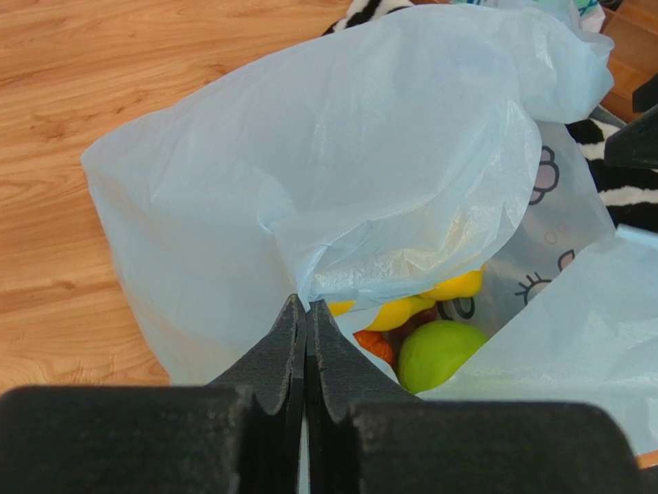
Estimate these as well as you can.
Quick one: depth of the green apple at (436, 351)? Use a full sentence. Answer: The z-distance from the camera to the green apple at (436, 351) is 12.2 inches.
what's the real distance the surface at (18, 134) to the green apple at (436, 351)
Use a full sentence. Answer: A straight line from the surface at (18, 134) to the green apple at (436, 351) would be 18.1 inches long.
If I'm looking through this camera, how far away is the surface at (380, 392)? Use a full sentence. Answer: The distance between the lens and the surface at (380, 392) is 3.1 inches.
How far is the surface at (485, 243) from me, looking through this camera? Use a full sentence. Answer: Seen from the camera, the surface at (485, 243) lies at a depth of 6.8 inches.
What's the distance from my viewpoint to the surface at (54, 300)? Use a full sentence. Answer: Measured from the camera, the surface at (54, 300) is 15.3 inches away.
Check: the surface at (395, 100) nearer than 13 inches to camera? True or false? Answer: True.
As seen in the photo, which lies farther from the camera: the surface at (574, 151) or the surface at (38, 166)? Use a full sentence. Answer: Of the surface at (574, 151) and the surface at (38, 166), the one sitting further away is the surface at (38, 166).
What's the camera's distance to the surface at (18, 134)? Use a full sentence. Answer: In camera coordinates, the surface at (18, 134) has a depth of 17.5 inches.
